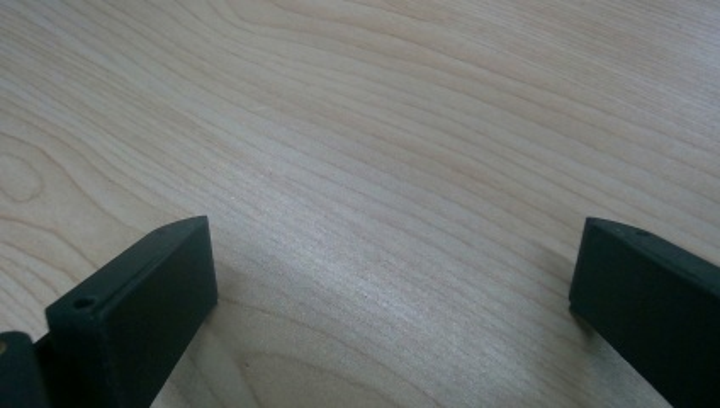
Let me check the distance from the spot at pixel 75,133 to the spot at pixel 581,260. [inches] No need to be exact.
Approx. 6 inches
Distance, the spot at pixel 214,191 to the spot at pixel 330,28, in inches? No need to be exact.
Approx. 3 inches
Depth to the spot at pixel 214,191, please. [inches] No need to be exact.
Approx. 4 inches
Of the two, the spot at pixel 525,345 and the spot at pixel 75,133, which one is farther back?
The spot at pixel 75,133
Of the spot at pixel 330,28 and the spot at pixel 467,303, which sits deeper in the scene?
The spot at pixel 330,28
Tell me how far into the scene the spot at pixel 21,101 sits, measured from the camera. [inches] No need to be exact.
Approx. 5 inches
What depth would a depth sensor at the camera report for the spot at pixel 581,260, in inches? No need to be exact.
Approx. 3 inches
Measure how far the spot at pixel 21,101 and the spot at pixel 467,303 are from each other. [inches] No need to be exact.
Approx. 6 inches
